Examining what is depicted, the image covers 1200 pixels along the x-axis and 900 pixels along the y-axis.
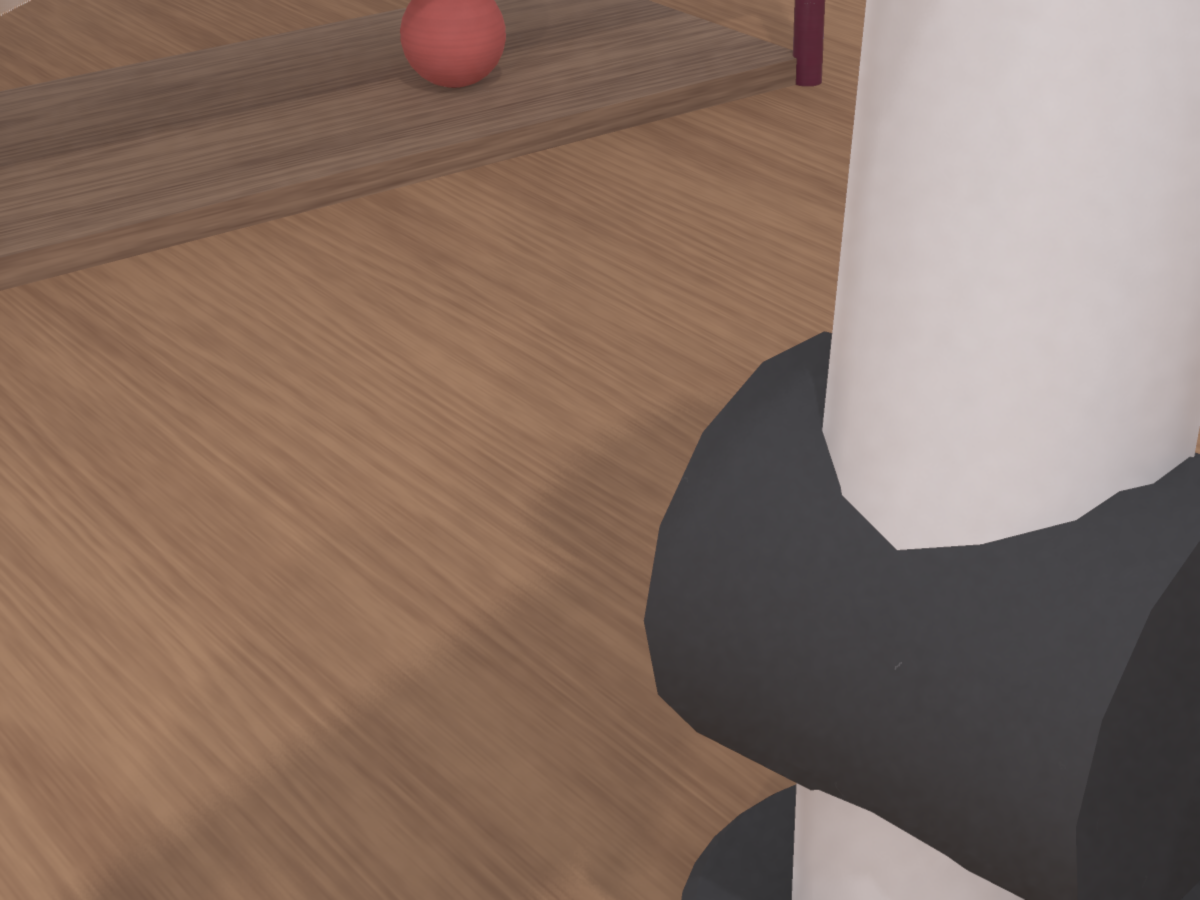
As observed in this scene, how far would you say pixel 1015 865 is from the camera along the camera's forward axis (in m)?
0.415

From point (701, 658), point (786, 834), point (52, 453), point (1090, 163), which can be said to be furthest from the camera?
point (52, 453)

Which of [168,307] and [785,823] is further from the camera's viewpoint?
[168,307]

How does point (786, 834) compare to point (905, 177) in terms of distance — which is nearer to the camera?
point (905, 177)

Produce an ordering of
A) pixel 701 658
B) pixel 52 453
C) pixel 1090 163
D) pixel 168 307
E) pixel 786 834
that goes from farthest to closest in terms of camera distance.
pixel 168 307 > pixel 52 453 > pixel 786 834 > pixel 701 658 > pixel 1090 163

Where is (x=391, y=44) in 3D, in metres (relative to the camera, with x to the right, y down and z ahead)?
(-0.120, -0.234, 1.202)

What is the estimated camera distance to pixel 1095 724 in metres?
0.389

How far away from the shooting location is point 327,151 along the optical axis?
104.1 cm

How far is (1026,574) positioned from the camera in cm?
40.4

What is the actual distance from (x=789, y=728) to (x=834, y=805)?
1.09 inches

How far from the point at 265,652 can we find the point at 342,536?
0.075m

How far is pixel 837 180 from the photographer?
1.041 metres

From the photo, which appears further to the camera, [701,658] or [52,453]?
[52,453]

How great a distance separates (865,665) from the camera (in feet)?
1.384

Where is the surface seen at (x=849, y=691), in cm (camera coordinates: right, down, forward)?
(5.1, 4.9, 42.5)

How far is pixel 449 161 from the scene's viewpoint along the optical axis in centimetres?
105.1

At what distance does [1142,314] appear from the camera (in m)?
0.394

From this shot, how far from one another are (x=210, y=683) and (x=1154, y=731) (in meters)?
0.336

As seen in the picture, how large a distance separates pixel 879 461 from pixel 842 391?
0.060 feet

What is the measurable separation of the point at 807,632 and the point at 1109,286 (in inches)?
3.77

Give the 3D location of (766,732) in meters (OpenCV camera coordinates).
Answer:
(0.036, 0.061, 0.451)

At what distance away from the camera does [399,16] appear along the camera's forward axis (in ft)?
4.108
